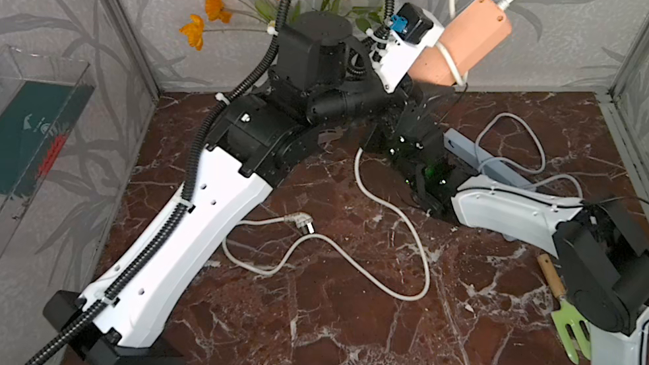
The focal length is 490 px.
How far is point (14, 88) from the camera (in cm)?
78.9
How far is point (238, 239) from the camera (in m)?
0.967
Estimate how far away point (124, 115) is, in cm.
113.4
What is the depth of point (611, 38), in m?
1.162
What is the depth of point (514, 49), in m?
1.183
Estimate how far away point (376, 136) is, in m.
0.806
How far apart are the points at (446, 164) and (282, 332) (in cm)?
42.4
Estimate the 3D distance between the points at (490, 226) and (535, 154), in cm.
51.8
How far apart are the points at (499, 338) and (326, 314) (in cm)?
30.7
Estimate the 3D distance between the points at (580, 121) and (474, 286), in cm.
51.3
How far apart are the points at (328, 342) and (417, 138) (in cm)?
41.5
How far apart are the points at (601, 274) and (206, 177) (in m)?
0.412
